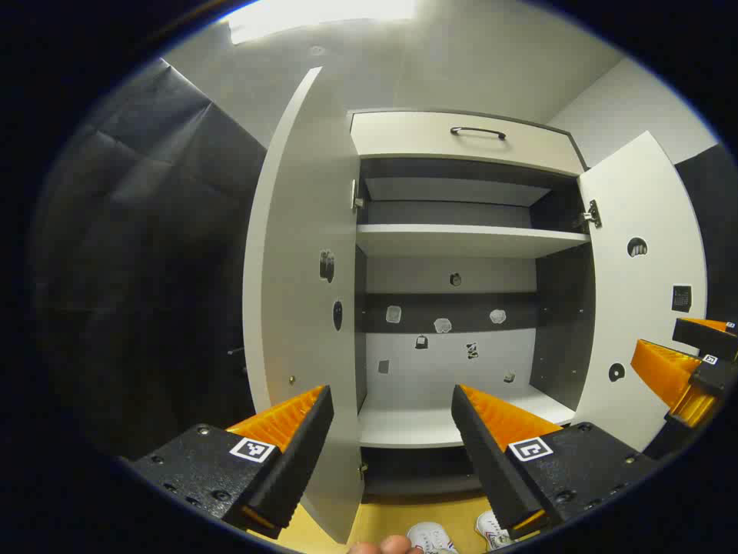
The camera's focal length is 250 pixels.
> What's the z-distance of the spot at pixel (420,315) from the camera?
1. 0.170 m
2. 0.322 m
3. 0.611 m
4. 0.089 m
3.
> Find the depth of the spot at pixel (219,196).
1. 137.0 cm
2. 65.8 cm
2.
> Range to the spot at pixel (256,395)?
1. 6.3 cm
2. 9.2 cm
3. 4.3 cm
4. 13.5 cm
4.
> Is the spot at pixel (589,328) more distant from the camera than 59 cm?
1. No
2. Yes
1.
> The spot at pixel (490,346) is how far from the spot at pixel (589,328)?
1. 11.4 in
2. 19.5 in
1.
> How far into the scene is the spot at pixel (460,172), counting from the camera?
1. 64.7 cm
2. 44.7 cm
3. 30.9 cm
2.
